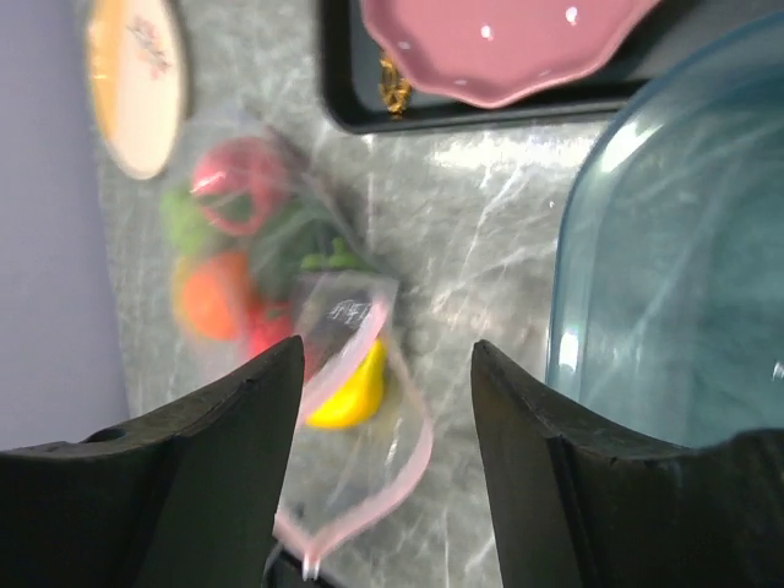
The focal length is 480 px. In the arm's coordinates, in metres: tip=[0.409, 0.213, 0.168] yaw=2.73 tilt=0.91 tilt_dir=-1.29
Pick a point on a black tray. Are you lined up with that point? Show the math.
Black tray: pixel (681, 25)
Going straight down, the gripper lands at: (573, 278)
Offset right in the picture ≈ 0.040 m
Offset up in the picture ≈ 0.120 m
Picture right, in the arm's axes = (cos(yaw), sin(yaw)) = (cos(2.73), sin(2.73)) = (-0.916, 0.400)
Picture up, in the arm's axes = (-sin(yaw), cos(yaw)) = (-0.400, -0.916)
Move = offset right × picture right + offset up × picture up = 0.040 × (-0.916, 0.400) + 0.120 × (-0.400, -0.916) = (-0.085, -0.094) m
Goal = tip + move = (0.409, 0.213) + (-0.085, -0.094) = (0.324, 0.119) m
Length of the move = √((-0.085)² + (-0.094)²) = 0.127 m
Lined up (within 0.02 m)? 0.127 ≥ 0.02, so no
